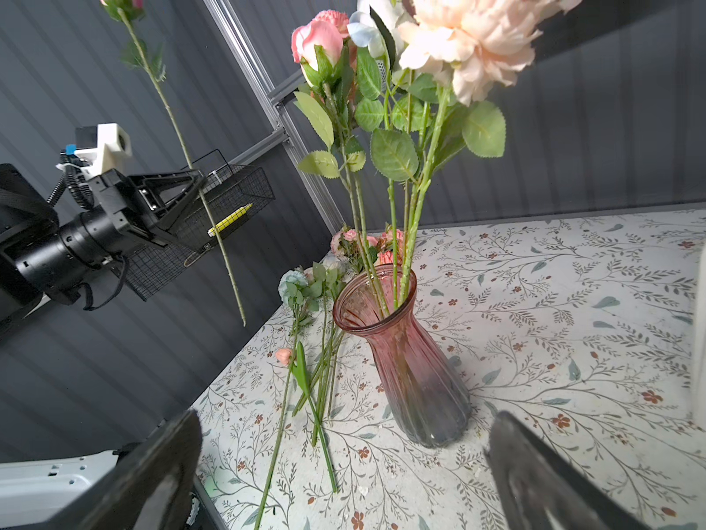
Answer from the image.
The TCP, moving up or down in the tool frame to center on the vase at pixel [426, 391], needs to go 19 cm down.
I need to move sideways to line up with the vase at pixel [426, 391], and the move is 10 cm to the right.
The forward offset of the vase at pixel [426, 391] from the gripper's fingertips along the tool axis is 18 cm.
